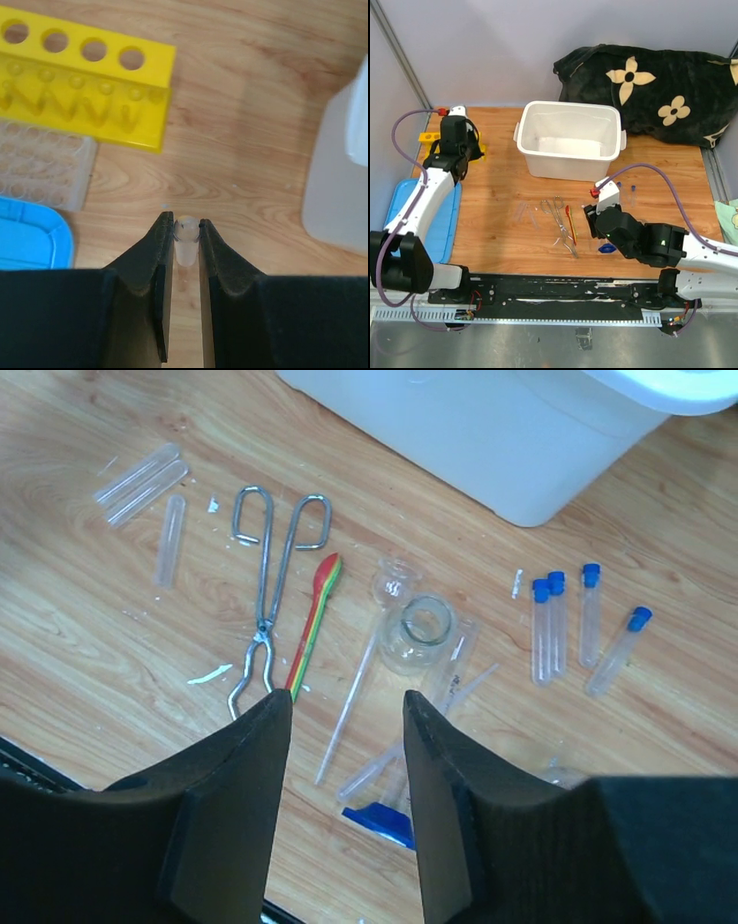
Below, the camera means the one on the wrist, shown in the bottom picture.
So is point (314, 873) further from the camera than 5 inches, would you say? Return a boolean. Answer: True
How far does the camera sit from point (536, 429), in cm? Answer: Depth: 26.6 centimeters.
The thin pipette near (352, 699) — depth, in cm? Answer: 33.4 centimeters from the camera.
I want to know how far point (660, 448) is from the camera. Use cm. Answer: 39.9 centimeters.
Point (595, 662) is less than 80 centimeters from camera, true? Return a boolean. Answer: True
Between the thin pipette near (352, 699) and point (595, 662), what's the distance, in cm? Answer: It's about 19.3 centimeters.
